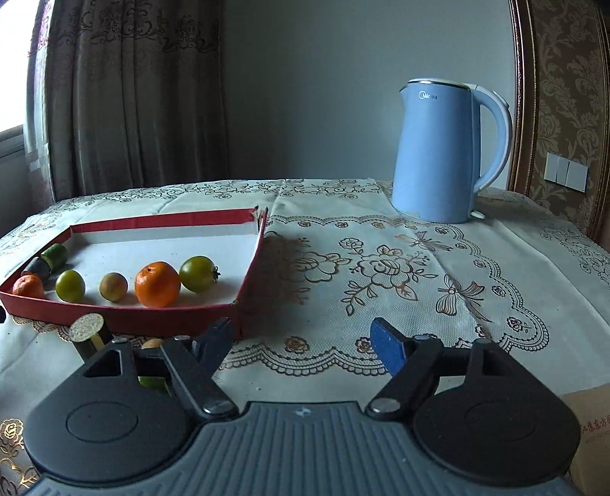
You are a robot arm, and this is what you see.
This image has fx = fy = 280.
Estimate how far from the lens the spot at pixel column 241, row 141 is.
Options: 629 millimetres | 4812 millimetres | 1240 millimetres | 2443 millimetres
1240 millimetres

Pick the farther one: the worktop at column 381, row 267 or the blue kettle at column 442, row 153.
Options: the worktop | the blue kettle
the blue kettle

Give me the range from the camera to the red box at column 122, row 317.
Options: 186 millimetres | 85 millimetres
186 millimetres

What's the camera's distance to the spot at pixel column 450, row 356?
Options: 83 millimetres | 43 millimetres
83 millimetres

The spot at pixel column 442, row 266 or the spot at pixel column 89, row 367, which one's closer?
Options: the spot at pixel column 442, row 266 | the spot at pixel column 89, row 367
the spot at pixel column 89, row 367

